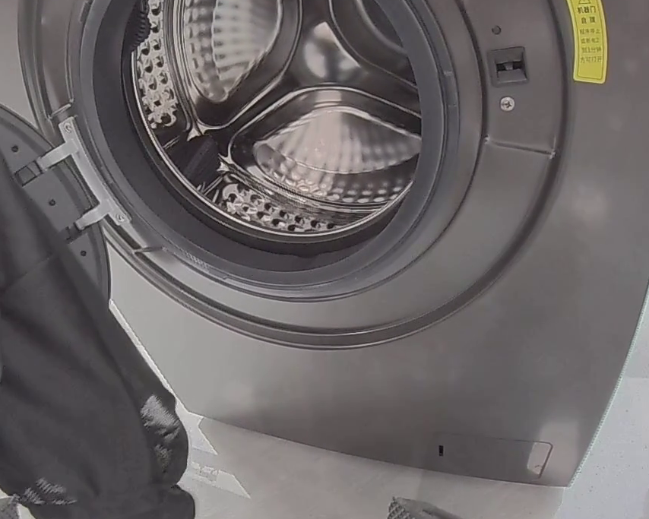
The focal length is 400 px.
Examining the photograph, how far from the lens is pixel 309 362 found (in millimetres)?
434

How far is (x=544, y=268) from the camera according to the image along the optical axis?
28.3 centimetres

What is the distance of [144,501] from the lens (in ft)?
0.619

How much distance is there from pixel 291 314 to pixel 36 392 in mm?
276

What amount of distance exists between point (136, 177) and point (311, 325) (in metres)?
0.240

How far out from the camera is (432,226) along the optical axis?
30.1cm

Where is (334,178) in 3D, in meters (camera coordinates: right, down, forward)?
(0.018, -0.121, 0.610)

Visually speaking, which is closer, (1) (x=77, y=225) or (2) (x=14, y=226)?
(2) (x=14, y=226)

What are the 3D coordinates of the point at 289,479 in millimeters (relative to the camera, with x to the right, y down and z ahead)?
(-35, 313, 521)

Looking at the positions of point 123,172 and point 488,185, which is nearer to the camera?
point 488,185

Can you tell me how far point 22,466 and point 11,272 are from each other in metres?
0.106

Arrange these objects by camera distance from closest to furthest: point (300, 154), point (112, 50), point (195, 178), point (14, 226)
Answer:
point (14, 226)
point (112, 50)
point (195, 178)
point (300, 154)

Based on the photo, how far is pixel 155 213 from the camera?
383mm

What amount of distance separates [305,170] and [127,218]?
30.4 centimetres

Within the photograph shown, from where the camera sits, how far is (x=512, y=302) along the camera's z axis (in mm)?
307

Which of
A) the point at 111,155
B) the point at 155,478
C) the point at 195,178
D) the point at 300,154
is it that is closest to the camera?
the point at 155,478

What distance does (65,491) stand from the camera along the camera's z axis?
16.0 centimetres

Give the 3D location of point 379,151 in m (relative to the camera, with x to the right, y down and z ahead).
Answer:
(0.082, -0.153, 0.580)

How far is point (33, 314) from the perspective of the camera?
158 mm

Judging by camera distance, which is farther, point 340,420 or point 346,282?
point 340,420

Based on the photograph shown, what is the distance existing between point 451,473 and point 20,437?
50.2 centimetres

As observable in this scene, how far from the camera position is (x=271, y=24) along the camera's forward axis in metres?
0.506

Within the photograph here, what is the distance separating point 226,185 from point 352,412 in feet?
1.085
